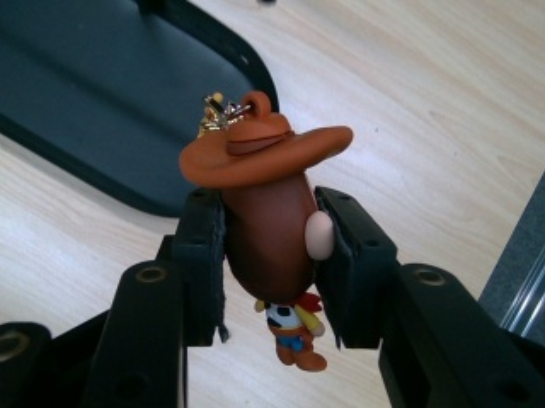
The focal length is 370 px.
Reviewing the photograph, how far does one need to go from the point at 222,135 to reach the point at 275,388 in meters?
0.281

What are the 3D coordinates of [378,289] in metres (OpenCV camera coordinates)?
(0.021, 0.018, 0.078)

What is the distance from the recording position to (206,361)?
0.301m

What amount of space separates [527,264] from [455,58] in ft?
3.726

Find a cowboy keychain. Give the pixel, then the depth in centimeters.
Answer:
[269, 223], 8.5 centimeters

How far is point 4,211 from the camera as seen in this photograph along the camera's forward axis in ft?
0.891

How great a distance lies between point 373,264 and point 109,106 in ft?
0.896

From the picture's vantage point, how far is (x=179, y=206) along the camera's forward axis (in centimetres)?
29.6

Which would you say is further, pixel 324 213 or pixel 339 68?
pixel 339 68

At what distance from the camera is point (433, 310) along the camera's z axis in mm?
64

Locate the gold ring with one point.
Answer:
[220,109]

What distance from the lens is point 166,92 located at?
0.293 meters

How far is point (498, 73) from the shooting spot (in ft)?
1.151

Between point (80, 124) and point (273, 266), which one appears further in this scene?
point (80, 124)

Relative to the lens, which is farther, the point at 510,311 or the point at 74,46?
the point at 510,311

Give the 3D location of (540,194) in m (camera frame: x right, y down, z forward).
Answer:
(0.830, -0.029, 1.230)

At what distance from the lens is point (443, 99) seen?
34.1 centimetres

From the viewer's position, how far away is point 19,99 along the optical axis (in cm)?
27.2

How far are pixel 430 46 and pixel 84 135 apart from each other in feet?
1.000
